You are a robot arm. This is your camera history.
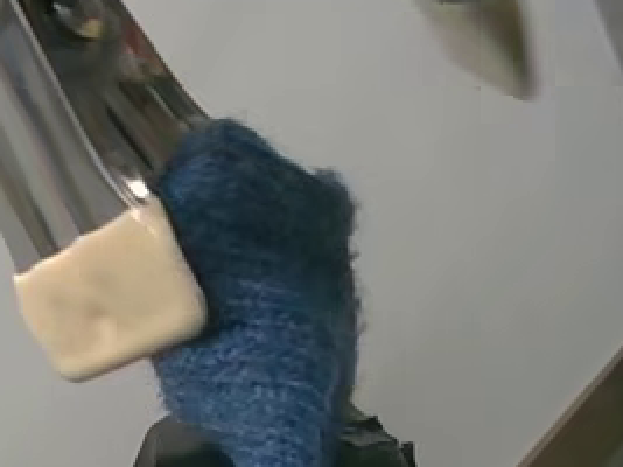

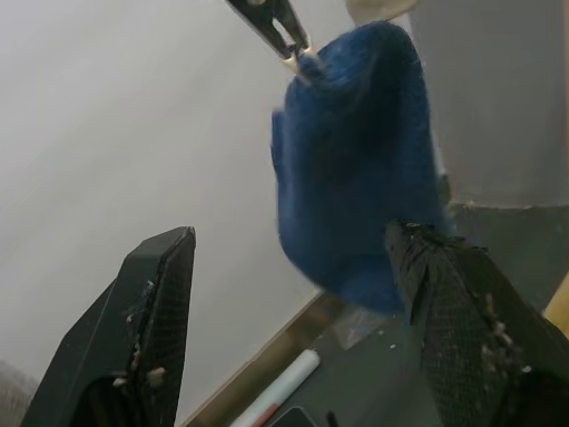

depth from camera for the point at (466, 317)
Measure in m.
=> Approximately 0.071 m.
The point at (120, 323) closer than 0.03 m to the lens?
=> Nope
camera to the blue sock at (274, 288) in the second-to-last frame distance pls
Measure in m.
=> I'd estimate 0.078 m.
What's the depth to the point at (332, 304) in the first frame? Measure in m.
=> I'd say 0.080 m.
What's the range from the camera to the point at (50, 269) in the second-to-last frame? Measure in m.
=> Somewhere near 0.078 m.
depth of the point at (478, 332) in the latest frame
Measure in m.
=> It's about 0.068 m away.
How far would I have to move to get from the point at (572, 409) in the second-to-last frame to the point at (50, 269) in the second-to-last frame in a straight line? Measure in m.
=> About 1.007 m, straight-line.
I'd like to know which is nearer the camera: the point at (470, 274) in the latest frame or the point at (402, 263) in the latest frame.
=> Looks like the point at (470, 274) in the latest frame.
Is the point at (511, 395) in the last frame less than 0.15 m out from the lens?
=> Yep
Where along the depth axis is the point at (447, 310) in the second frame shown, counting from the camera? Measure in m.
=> The depth is 0.077 m.
